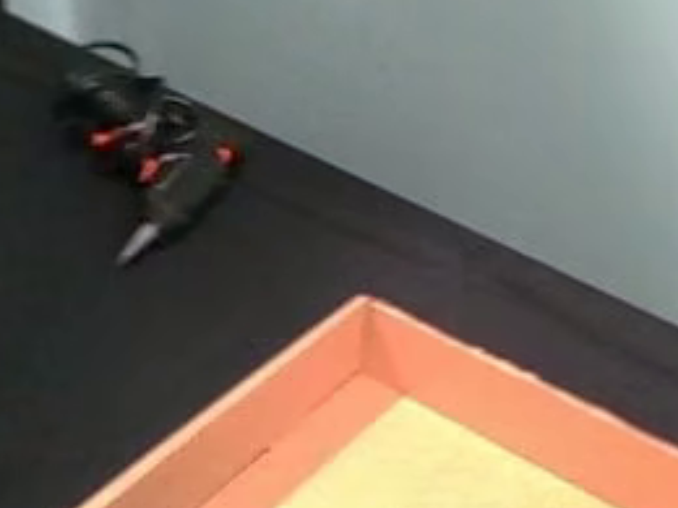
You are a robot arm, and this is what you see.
Please give distance of the point at column 619, row 222 from the point at column 277, row 170.
a) 0.124m b) 0.348m c) 0.175m d) 0.247m
b) 0.348m
Quick one: the point at column 259, row 428 nearer the lens than the point at column 277, row 170?
a) Yes b) No
a) Yes
What's the distance to the point at column 509, row 454 from the camera position?
a) 0.222m b) 0.424m
b) 0.424m
Which is the closer of the two, the point at column 220, row 446 or the point at column 574, row 261?
a) the point at column 220, row 446 b) the point at column 574, row 261
a) the point at column 220, row 446
Please tell me the depth of the point at column 439, row 436 as seen from the camera.
a) 0.748m b) 0.429m
b) 0.429m
Q: distance between the point at column 574, row 261 and the point at column 259, row 428?
a) 1.313m b) 0.525m c) 0.830m
b) 0.525m
Find out if the point at column 619, row 222 is farther than 0.5m from the camera
a) Yes b) No
a) Yes
Compute the norm of the vector from the point at column 439, row 436 to the point at column 220, row 446.
a) 0.060m b) 0.097m
b) 0.097m
